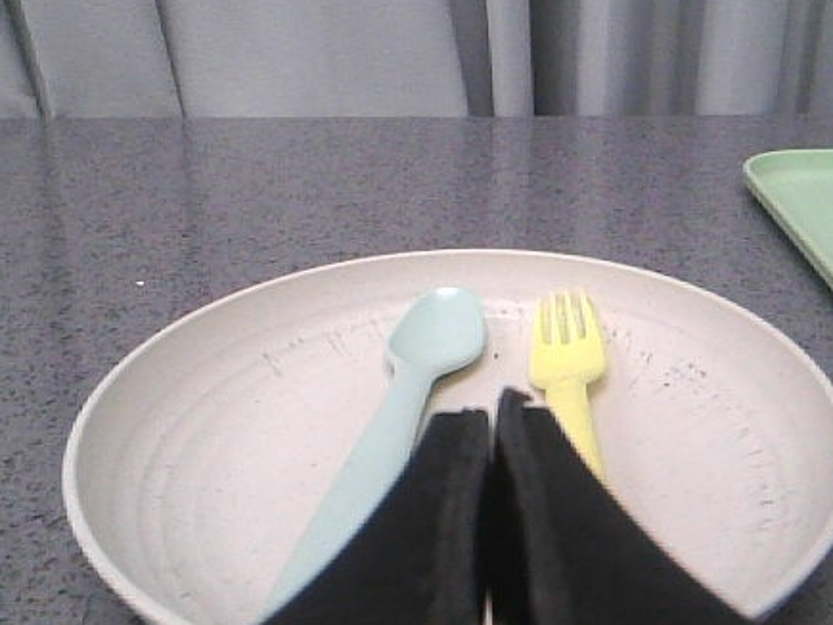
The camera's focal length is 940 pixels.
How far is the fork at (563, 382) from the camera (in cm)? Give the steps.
Actual size ≈ 2.2 cm
Edges: (530, 380), (595, 384)
Size in pixels = √((595 − 530)² + (384 − 380)²) = 65 px
Depth = focal length × actual size ÷ size in pixels = 940 × 2.2 ÷ 65 = 31.8 cm
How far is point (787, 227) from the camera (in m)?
0.410
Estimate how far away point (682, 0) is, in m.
0.641
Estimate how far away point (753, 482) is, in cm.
25.2
